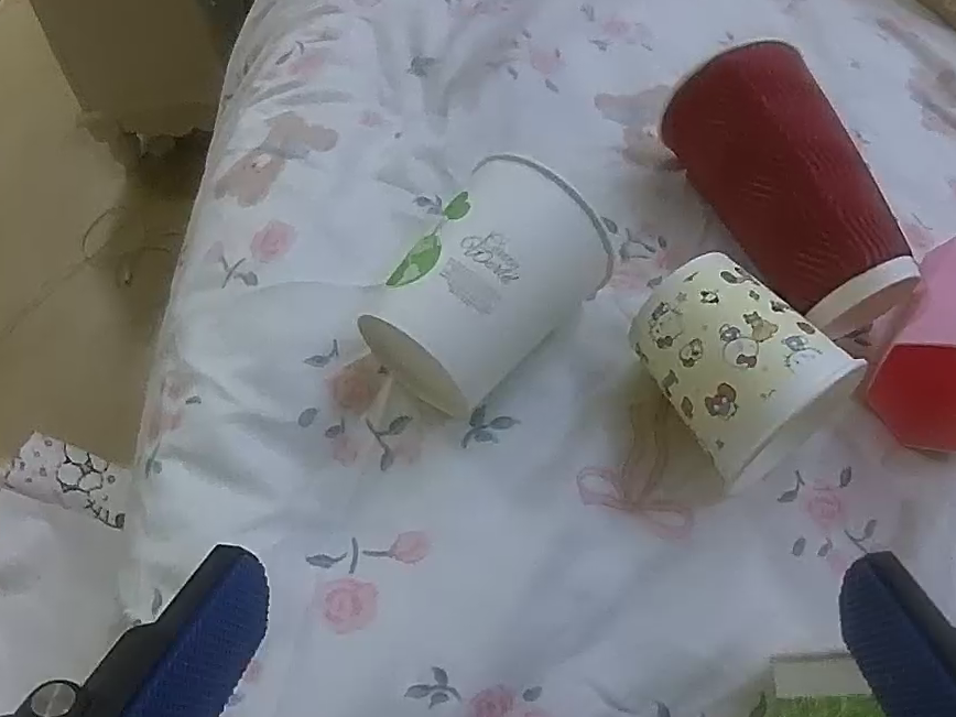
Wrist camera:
From the camera's view, to catch the small printed cup seen at (520, 248) before it topples sideways into the cartoon-print cup seen at (752, 377), put the support on its left or right side? Right
If the photo is rotated 90 degrees clockwise, which ends up farther right: the red ribbed cup seen at (752, 129) or the small printed cup seen at (520, 248)? The red ribbed cup
After the small printed cup seen at (520, 248) and the red ribbed cup seen at (752, 129) trade places, the small printed cup seen at (520, 248) ends up on which side of where it started in the image, right or left? Right
If the robot must leave behind whichever item appears nearer the bottom of the photo, which of the small printed cup seen at (520, 248) or the red ribbed cup seen at (752, 129) does it take? The red ribbed cup
If the hand sits mid-frame, which side of it, left or right, has less room to spare because of the cartoon-print cup seen at (752, 377)? Right
Which way should the camera turn, left or right, for the red ribbed cup seen at (752, 129) to leave the frame before whatever is at the centre of the current view does? Left
